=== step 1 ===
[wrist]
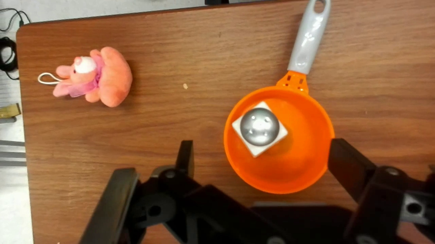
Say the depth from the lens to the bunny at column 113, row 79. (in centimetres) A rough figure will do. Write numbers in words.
Twenty-three centimetres.
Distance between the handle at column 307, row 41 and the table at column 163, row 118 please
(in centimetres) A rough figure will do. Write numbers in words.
Fifteen centimetres.
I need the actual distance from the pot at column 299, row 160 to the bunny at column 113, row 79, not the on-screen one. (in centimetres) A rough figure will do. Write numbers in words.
Eighteen centimetres.
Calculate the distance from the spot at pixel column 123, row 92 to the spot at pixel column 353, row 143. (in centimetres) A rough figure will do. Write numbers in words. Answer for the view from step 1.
Twenty-two centimetres.
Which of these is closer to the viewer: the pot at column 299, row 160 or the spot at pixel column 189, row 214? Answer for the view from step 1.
The spot at pixel column 189, row 214.
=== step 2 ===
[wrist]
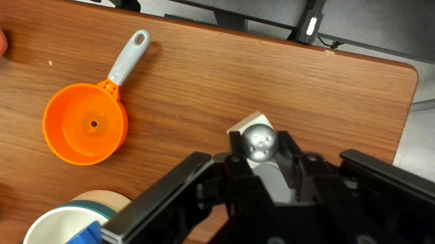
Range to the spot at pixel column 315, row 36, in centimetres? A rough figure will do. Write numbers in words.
Twenty-six centimetres.
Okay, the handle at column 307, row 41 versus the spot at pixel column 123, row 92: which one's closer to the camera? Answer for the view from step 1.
The handle at column 307, row 41.
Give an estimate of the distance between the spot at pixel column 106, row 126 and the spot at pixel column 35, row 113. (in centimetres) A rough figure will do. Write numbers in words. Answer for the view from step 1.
Eight centimetres.
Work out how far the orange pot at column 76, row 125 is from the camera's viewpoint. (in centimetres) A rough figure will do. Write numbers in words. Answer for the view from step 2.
Thirty centimetres.
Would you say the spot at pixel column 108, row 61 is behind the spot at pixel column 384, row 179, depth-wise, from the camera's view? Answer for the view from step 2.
Yes.
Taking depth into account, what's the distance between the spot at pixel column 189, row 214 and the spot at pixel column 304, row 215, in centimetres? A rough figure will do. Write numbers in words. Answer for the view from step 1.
Four centimetres.
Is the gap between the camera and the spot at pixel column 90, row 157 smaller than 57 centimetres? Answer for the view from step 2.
Yes.
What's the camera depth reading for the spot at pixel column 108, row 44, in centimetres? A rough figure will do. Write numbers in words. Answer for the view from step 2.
Twenty-nine centimetres.
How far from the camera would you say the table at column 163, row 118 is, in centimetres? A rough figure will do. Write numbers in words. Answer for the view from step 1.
Twenty-five centimetres.
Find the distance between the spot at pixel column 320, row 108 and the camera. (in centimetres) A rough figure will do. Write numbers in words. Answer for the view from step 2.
Twenty-seven centimetres.
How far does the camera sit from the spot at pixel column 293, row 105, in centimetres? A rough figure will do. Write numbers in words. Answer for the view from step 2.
Twenty-seven centimetres.
